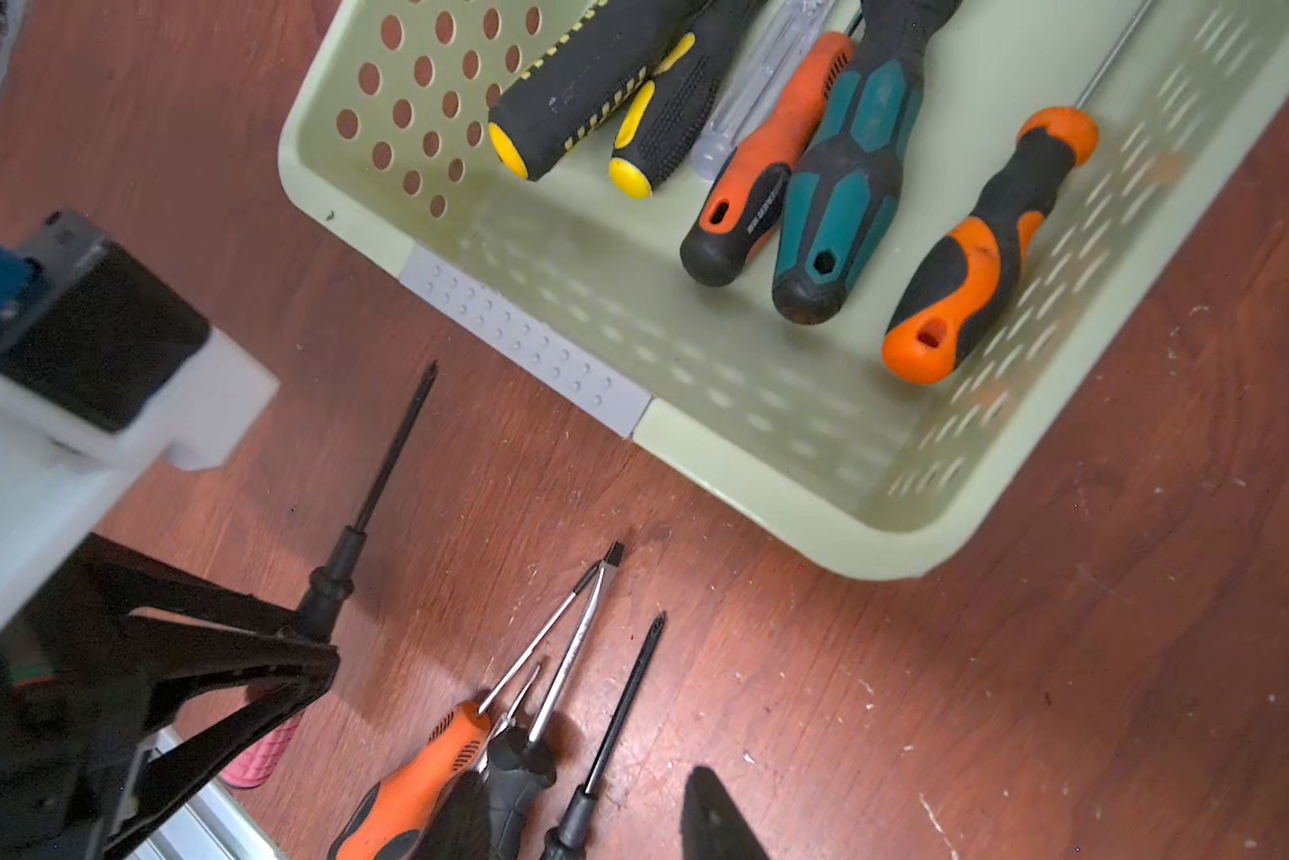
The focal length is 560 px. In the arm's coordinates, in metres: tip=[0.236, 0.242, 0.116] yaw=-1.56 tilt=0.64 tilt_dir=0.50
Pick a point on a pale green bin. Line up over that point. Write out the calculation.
Pale green bin: pixel (845, 439)
Spot straight below the gripper: (700, 671)
Gap right in the image: about 0.049 m
Gap up in the image: about 0.074 m
Image right, in the arm's axes = (cos(yaw), sin(yaw)) = (cos(-1.56), sin(-1.56)) = (0.011, -1.000)
Image up, in the arm's axes = (-sin(yaw), cos(yaw)) = (1.000, 0.011)
Move = gap right * image right + gap up * image up = 0.049 * (0.011, -1.000) + 0.074 * (1.000, 0.011) = (0.075, -0.048) m
New position = tip + move = (0.236, 0.242) + (0.075, -0.048) = (0.311, 0.194) m
Length of the move = sqrt(0.075^2 + (-0.048)^2) = 0.089 m
Lined up to begin with (within 0.02 m)? 0.089 >= 0.02, so no
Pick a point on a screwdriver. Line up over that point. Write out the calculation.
Screwdriver: pixel (845, 180)
Spot straight below the gripper: (700, 671)
Gap right in the image: about 0.049 m
Gap up in the image: about 0.140 m
Image right, in the arm's axes = (cos(yaw), sin(yaw)) = (cos(-1.56), sin(-1.56)) = (0.011, -1.000)
Image up, in the arm's axes = (-sin(yaw), cos(yaw)) = (1.000, 0.011)
Move = gap right * image right + gap up * image up = 0.049 * (0.011, -1.000) + 0.140 * (1.000, 0.011) = (0.141, -0.047) m
New position = tip + move = (0.236, 0.242) + (0.141, -0.047) = (0.377, 0.195) m
Length of the move = sqrt(0.141^2 + (-0.047)^2) = 0.149 m
Lined up to begin with (within 0.02 m)? 0.149 >= 0.02, so no
